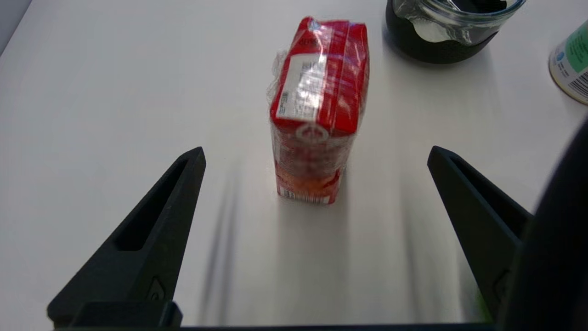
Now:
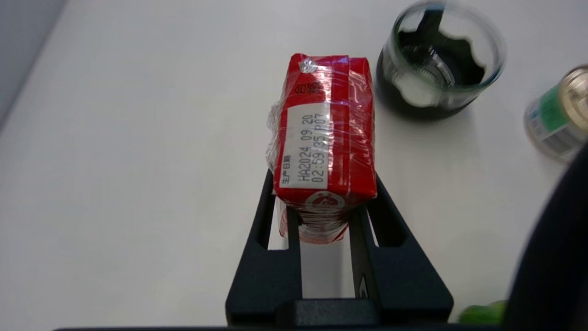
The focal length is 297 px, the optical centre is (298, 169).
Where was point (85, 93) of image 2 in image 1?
[73, 39]
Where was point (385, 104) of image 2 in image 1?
[393, 49]
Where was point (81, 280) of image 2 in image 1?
[66, 228]
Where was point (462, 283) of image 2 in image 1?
hidden
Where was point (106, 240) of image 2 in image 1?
[94, 187]
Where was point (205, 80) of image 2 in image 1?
[201, 26]
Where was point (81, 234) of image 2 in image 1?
[67, 181]
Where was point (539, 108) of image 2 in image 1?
[566, 48]
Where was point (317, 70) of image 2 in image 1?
moved
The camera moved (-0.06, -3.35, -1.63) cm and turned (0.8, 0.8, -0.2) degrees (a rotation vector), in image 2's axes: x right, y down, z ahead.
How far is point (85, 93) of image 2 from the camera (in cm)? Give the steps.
Same point in image 1: (73, 39)
Lens distortion: small
Without the rotation = (73, 39) rotated by (-0.8, -0.8, 0.2) degrees = (68, 42)
Disparity in y = 42 - 93 = -51 px
Pixels from centre = 42 - 169 = -127 px
Depth = (focal length * move down - pixels from centre * move ahead) / disparity = (297 * (-3.35) - (-127) * (-1.63)) / (-51) = (-994.95 - 207.01) / (-51) = -1201.96 / (-51) = 23.6 cm
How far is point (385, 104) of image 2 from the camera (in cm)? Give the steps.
Same point in image 1: (393, 49)
Lens distortion: small
Without the rotation = (393, 49) rotated by (-0.8, -0.8, 0.2) degrees = (388, 55)
Disparity in y = 55 - 104 = -49 px
Pixels from centre = 55 - 169 = -114 px
Depth = (focal length * move down - pixels from centre * move ahead) / disparity = (297 * (-3.35) - (-114) * (-1.63)) / (-49) = (-994.95 - 185.82) / (-49) = -1180.77 / (-49) = 24.1 cm
